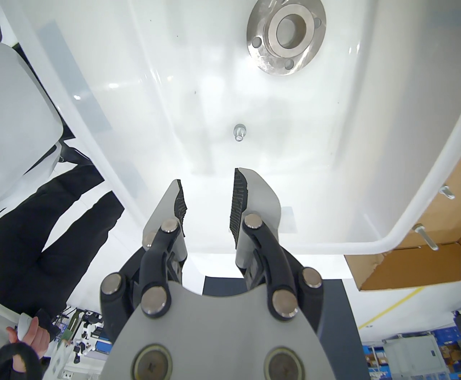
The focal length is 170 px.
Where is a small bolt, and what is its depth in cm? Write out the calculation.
Location: (239, 132)
Edge pixels: (239, 123), (239, 141)
Span in pixels = 141 - 123 = 18 px
True span: about 1.7 cm
Depth = focal length * true span / span in pixels = 170 * 1.7 / 18 = 16.1 cm
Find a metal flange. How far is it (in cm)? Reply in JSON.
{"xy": [286, 36], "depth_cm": 11.9}
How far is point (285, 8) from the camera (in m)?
0.098
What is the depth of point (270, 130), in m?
0.173
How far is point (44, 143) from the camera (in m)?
0.231
